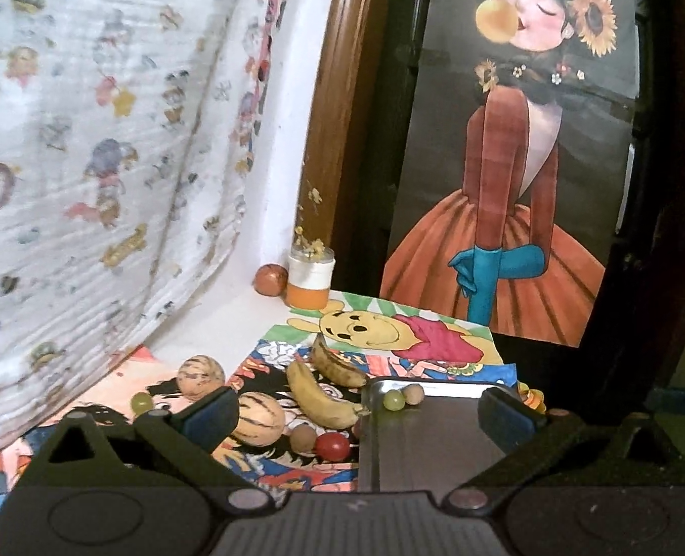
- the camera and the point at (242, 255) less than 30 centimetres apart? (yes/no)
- no
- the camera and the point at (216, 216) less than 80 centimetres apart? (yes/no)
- yes
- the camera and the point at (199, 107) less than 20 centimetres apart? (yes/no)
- no
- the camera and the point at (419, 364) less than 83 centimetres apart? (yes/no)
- yes
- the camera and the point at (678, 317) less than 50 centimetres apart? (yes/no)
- no
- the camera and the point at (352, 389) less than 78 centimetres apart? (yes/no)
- yes
